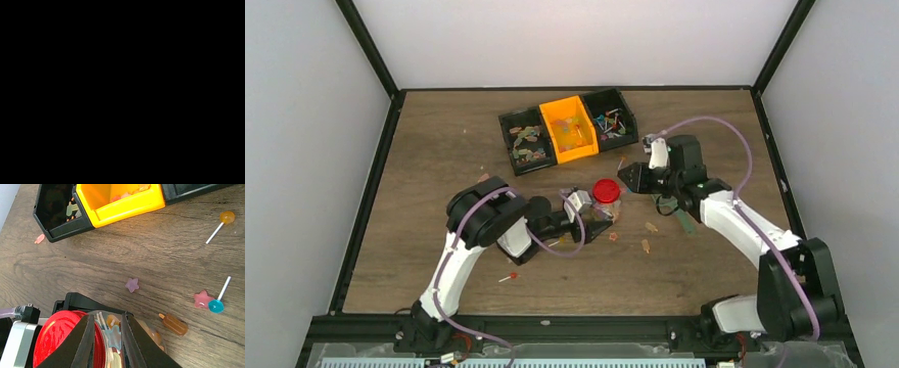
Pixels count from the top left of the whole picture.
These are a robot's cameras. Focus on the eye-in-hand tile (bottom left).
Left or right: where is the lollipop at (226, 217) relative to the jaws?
Right
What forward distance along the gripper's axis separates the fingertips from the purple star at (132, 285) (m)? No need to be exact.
About 0.14 metres
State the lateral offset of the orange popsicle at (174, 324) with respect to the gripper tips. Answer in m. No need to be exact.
Right by 0.08 metres
